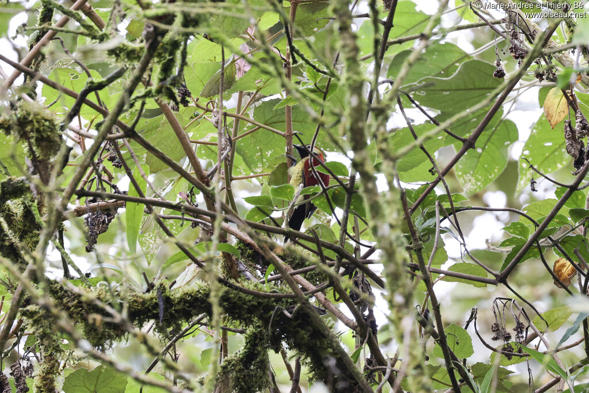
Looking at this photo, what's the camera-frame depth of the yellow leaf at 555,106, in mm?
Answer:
1498 millimetres.
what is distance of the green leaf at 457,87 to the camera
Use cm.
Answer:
163.9 centimetres.
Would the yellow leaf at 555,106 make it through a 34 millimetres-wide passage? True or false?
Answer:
False.
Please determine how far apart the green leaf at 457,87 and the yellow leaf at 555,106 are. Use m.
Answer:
0.237 metres.
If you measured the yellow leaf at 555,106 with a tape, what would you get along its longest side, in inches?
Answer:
3.5 inches.
